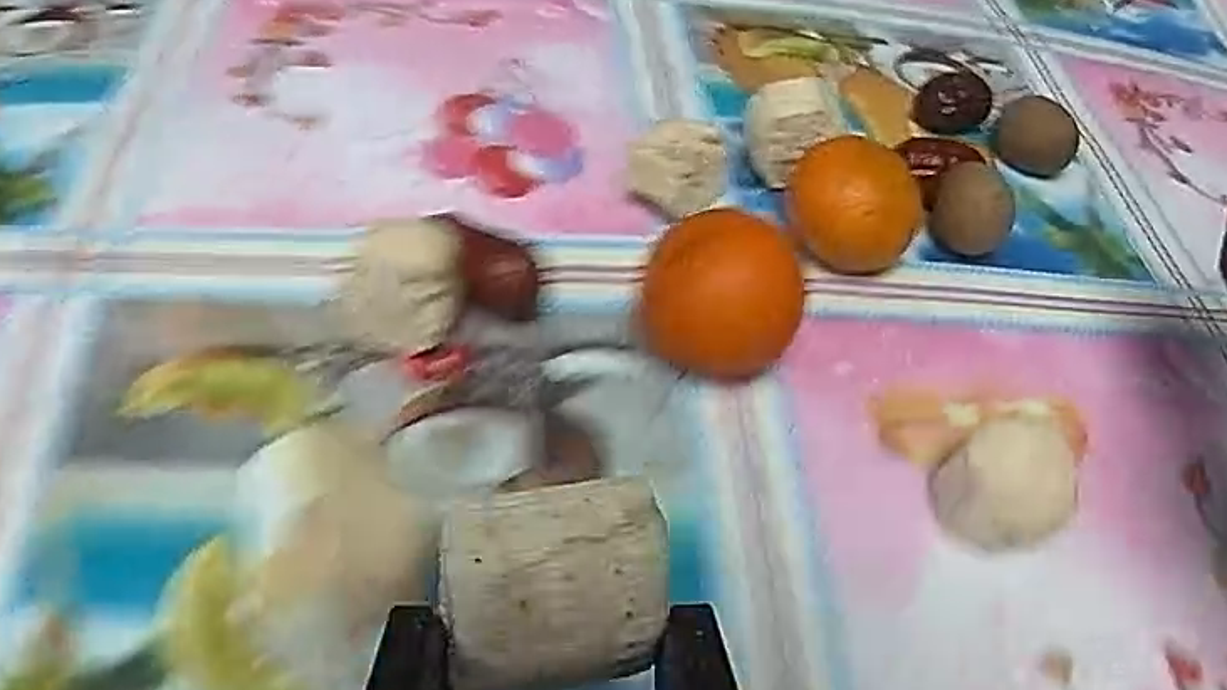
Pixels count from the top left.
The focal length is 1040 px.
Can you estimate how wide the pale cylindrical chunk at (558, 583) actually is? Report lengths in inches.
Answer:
Approx. 1.1in
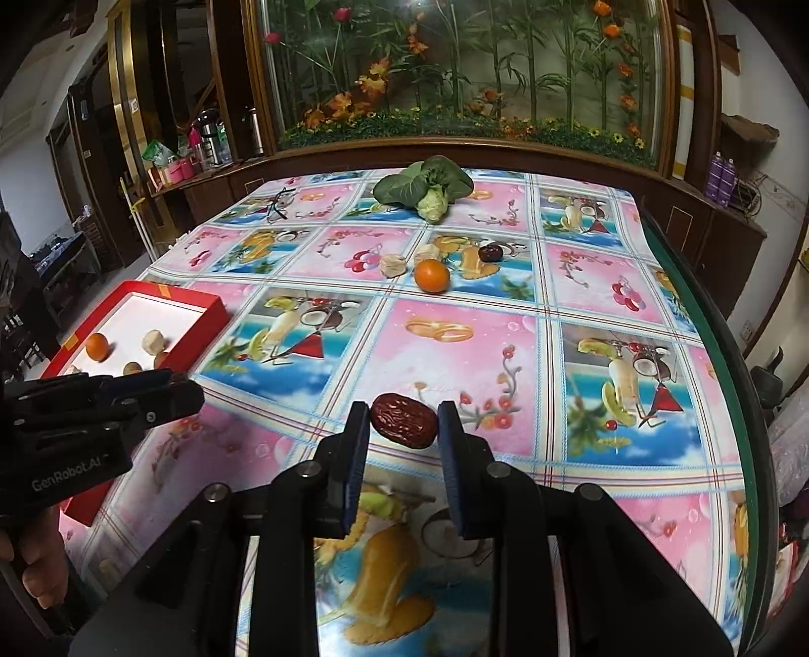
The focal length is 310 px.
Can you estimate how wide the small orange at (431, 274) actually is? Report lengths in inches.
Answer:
Approx. 1.2in
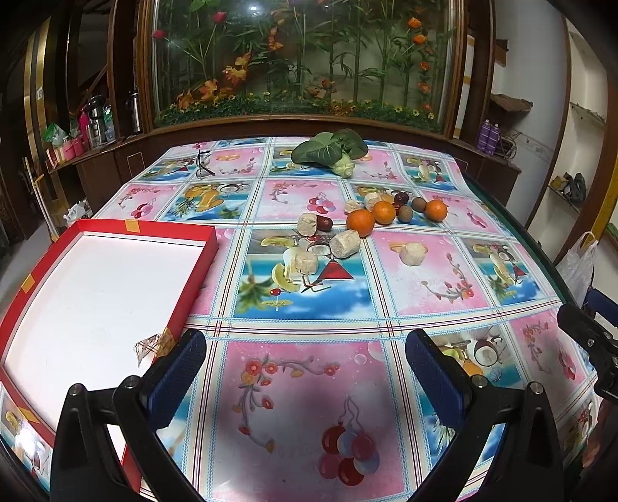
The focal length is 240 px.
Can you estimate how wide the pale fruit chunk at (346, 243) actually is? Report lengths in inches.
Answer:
Approx. 1.2in
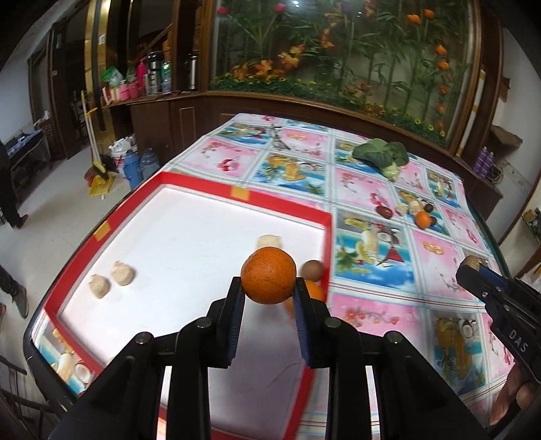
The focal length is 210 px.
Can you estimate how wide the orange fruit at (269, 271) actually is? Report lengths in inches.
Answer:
Approx. 1.2in
